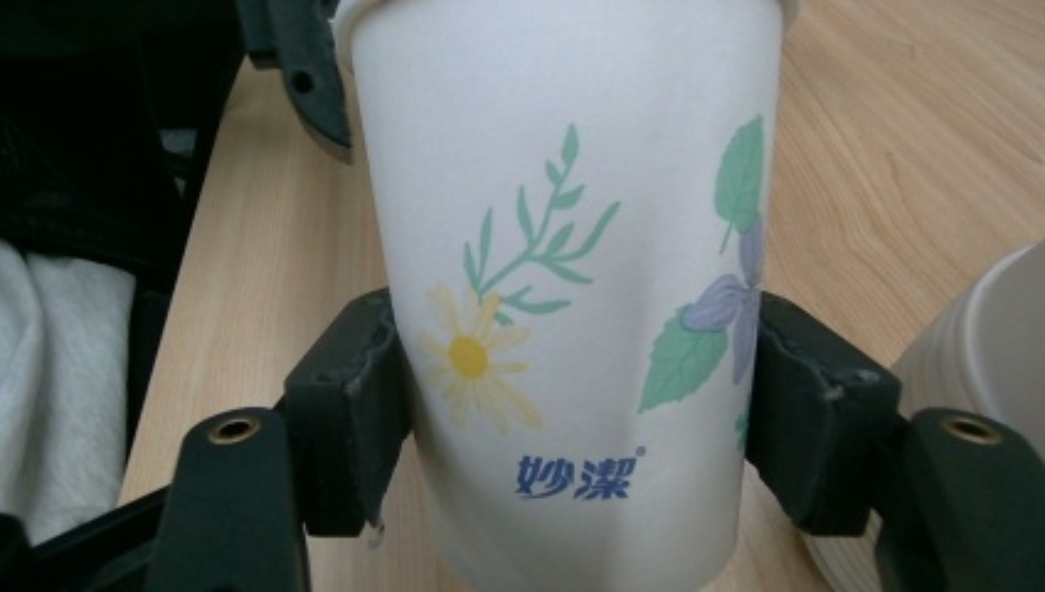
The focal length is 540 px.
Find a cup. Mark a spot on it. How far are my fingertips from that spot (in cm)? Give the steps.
Where the fingertips would meet: pixel (563, 327), depth ≈ 11.2 cm
Cup: pixel (568, 117), depth ≈ 5.9 cm
Ahead = object depth - fingertip depth = 5.9 - 11.2 = -5.3 cm
Right of the fingertips ≈ -0.4 cm
Down from the fingertips ≈ -2.6 cm
Distance = √(ahead² + right² + down²) = √((-5.3)² + (-0.4)² + (-2.6)²) = 5.9 cm
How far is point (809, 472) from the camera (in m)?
0.072
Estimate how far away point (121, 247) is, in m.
0.319
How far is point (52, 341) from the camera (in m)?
0.251
